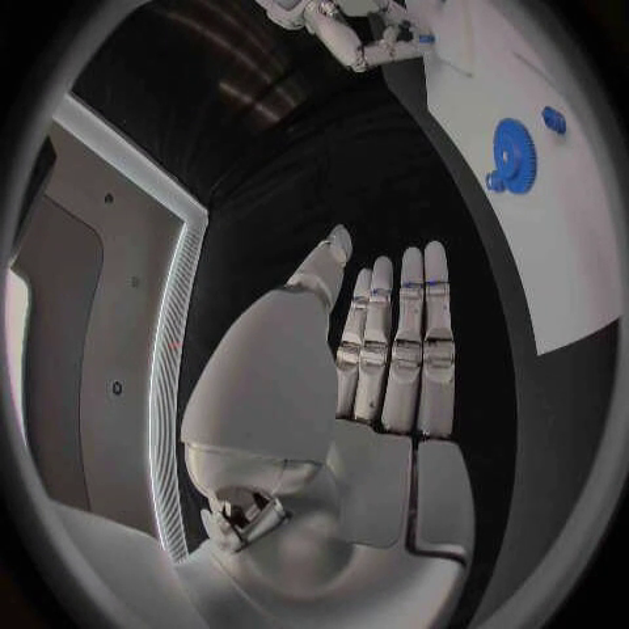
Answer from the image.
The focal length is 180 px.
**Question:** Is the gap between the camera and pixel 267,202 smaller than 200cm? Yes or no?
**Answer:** Yes

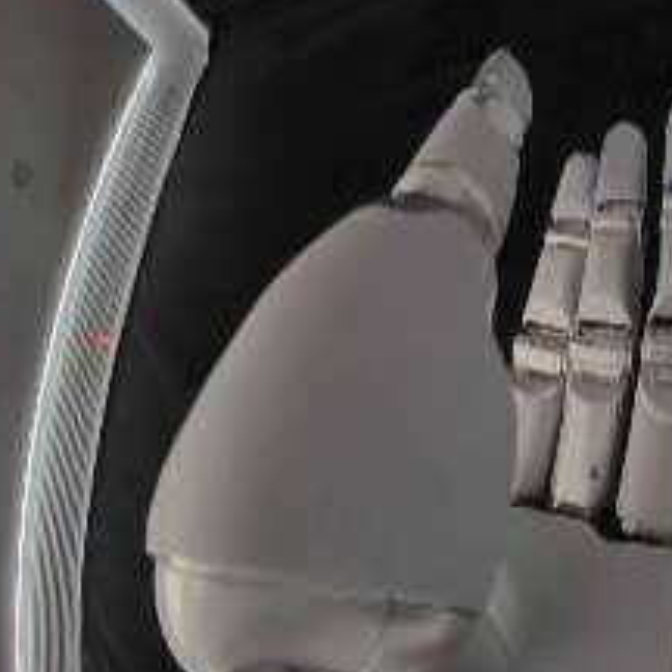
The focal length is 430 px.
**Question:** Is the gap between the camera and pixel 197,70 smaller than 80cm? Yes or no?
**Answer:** No

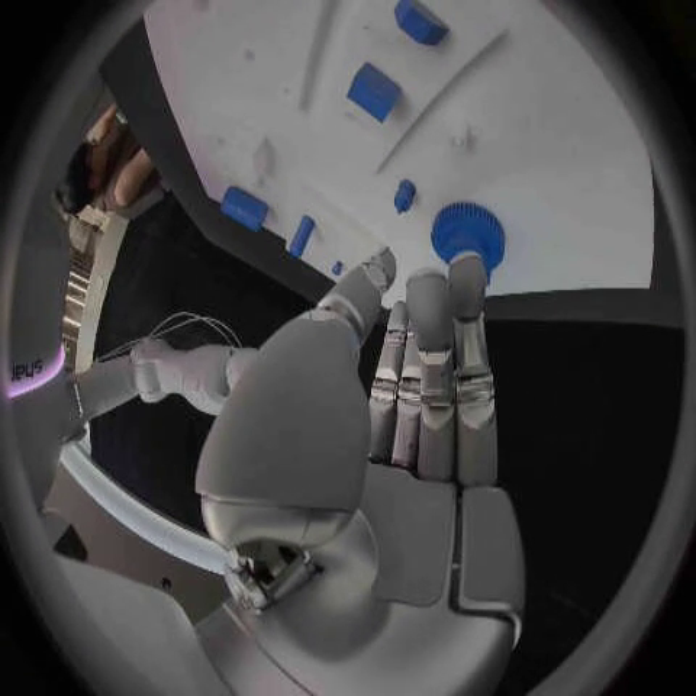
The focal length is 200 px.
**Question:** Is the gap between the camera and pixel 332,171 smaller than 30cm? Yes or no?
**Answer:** Yes

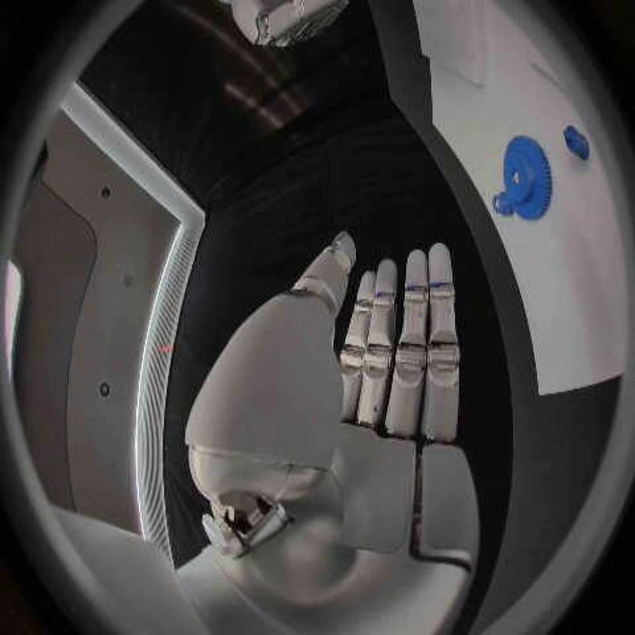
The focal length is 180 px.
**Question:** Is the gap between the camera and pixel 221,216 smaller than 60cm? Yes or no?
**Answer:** No

